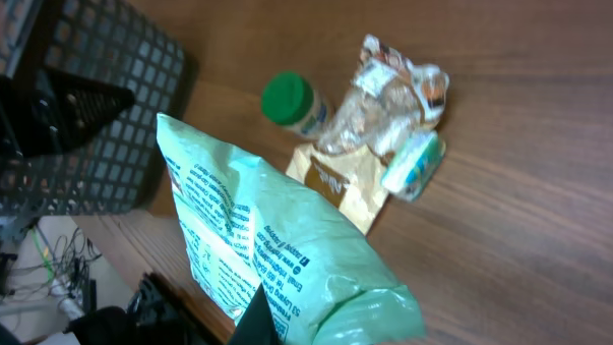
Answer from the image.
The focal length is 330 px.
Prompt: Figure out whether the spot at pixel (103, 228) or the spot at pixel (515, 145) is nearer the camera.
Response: spot at pixel (515, 145)

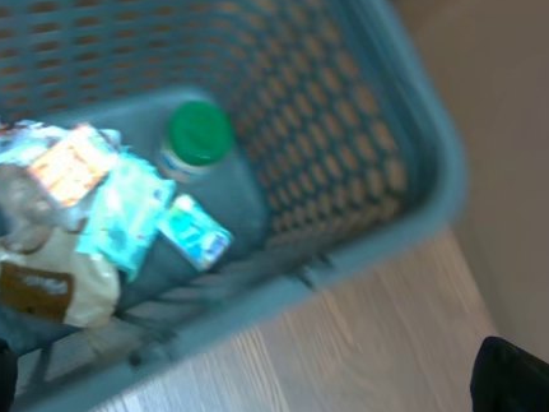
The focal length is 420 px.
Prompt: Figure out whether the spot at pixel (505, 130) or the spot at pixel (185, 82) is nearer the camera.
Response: spot at pixel (185, 82)

